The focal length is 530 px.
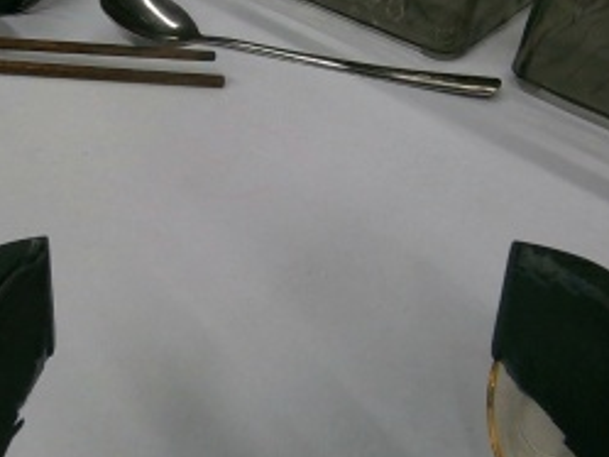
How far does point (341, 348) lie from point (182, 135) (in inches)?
4.21

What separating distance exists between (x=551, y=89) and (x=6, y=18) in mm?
273

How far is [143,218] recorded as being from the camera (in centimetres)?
17.8

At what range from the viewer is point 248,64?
233mm

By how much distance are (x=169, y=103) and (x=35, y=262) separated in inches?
6.12

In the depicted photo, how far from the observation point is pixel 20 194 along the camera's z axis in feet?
0.617

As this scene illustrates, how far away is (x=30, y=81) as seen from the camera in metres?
0.234

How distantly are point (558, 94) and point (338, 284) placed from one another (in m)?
0.112

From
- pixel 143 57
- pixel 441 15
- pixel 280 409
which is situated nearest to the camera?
pixel 280 409

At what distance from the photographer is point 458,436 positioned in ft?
0.438

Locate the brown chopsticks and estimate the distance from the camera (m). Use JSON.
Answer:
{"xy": [6, 64], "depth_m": 0.239}

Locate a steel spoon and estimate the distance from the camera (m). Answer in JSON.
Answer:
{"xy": [147, 10], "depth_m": 0.241}

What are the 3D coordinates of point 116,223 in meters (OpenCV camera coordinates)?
(-0.066, -0.002, 0.178)

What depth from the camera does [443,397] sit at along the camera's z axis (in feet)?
0.458

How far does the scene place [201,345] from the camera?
0.148 meters

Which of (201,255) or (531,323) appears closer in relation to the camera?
(531,323)

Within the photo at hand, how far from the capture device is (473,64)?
226 mm

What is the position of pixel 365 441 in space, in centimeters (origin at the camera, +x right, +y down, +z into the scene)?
(1.4, 5.1, 13.2)

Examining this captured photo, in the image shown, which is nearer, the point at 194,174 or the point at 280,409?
the point at 280,409
